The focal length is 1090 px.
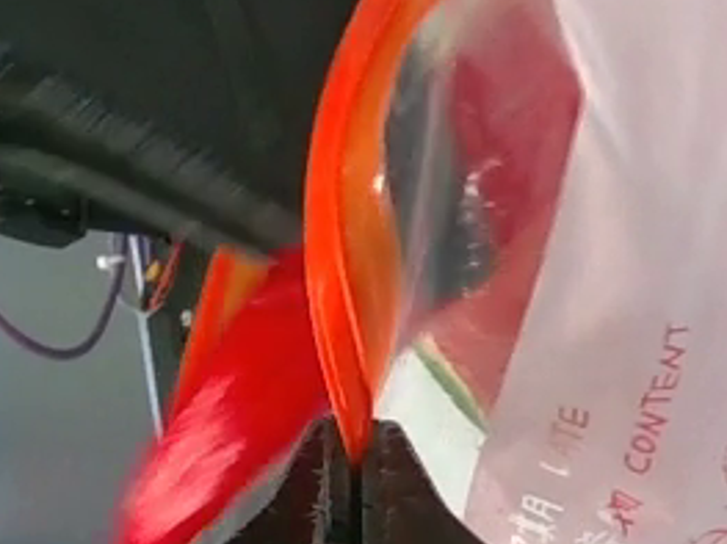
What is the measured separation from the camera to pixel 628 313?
6.32 inches

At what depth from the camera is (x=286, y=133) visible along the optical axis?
0.17m

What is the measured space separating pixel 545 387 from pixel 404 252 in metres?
0.03

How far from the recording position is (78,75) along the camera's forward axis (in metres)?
0.16

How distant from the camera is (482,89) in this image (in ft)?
0.53

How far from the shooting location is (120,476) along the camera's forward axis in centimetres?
70.0

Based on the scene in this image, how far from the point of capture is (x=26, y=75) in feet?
0.53

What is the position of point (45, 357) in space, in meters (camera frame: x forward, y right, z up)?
(0.825, -0.243, -0.066)

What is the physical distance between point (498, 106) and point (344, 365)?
48mm

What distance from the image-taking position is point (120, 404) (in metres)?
0.71

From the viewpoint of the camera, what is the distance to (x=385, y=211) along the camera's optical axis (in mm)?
153

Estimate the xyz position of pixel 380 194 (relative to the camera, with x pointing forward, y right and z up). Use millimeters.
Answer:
(153, 2, 11)

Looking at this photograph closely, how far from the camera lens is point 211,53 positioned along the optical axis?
0.17m

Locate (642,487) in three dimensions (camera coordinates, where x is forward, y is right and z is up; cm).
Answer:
(16.8, 4.4, -3.4)
